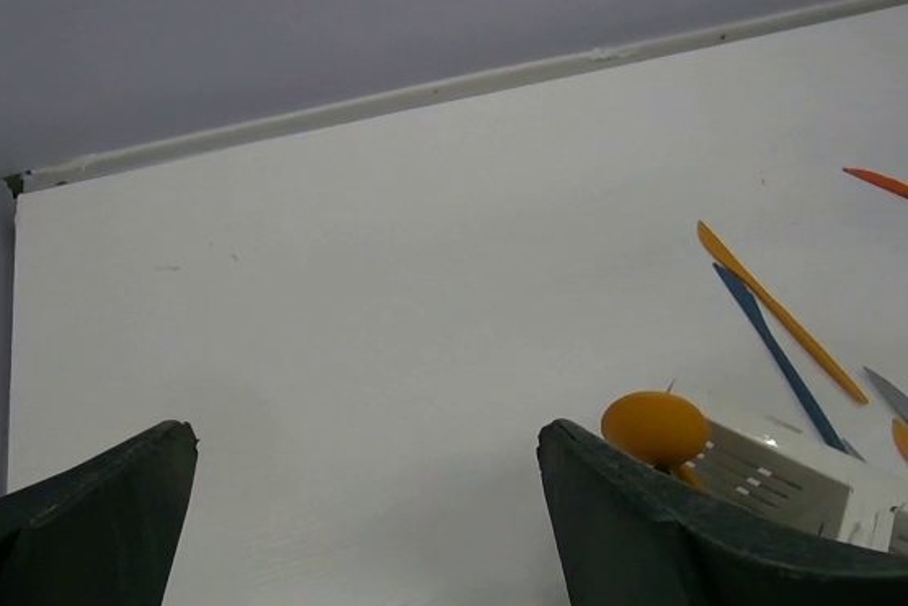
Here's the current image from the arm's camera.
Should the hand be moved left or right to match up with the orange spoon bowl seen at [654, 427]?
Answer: right
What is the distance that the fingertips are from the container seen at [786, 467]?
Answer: 23.8 cm
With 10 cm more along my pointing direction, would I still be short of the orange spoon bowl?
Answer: nope
